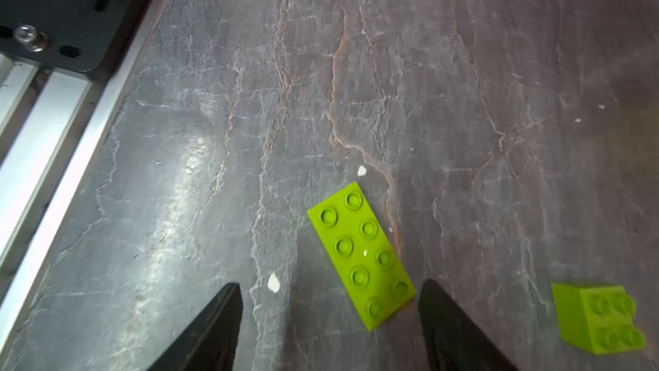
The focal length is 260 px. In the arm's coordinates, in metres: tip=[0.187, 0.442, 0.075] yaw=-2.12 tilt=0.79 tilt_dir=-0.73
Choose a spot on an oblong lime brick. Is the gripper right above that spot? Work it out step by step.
Oblong lime brick: at (362, 256)
Where the gripper would land: (311, 278)
Error right in the picture ≈ 0.024 m
Error up in the picture ≈ 0.012 m
Picture right, in the arm's axes = (cos(yaw), sin(yaw)) = (cos(-2.12), sin(-2.12)) = (-0.522, -0.853)
Picture up, in the arm's axes = (-sin(yaw), cos(yaw)) = (0.853, -0.522)
Move = error right × picture right + error up × picture up = 0.024 × (-0.522, -0.853) + 0.012 × (0.853, -0.522) = (-0.002, -0.027) m
Goal = tip + move = (0.187, 0.442) + (-0.002, -0.027) = (0.185, 0.415) m
Distance to move = √((-0.002)² + (-0.027)²) = 0.027 m
Lined up (within 0.02 m)? 0.027 ≥ 0.02, so no
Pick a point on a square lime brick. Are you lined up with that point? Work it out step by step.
Square lime brick: at (599, 318)
Where the gripper would land: (311, 278)
Error right in the picture ≈ 0.164 m
Error up in the picture ≈ -0.019 m
Picture right, in the arm's axes = (cos(yaw), sin(yaw)) = (cos(-2.12), sin(-2.12)) = (-0.522, -0.853)
Picture up, in the arm's axes = (-sin(yaw), cos(yaw)) = (0.853, -0.522)
Move = error right × picture right + error up × picture up = 0.164 × (-0.522, -0.853) + (-0.019) × (0.853, -0.522) = (-0.102, -0.130) m
Goal = tip + move = (0.187, 0.442) + (-0.102, -0.130) = (0.085, 0.312) m
Distance to move = √((-0.102)² + (-0.130)²) = 0.165 m
Lined up (within 0.02 m)? 0.165 ≥ 0.02, so no
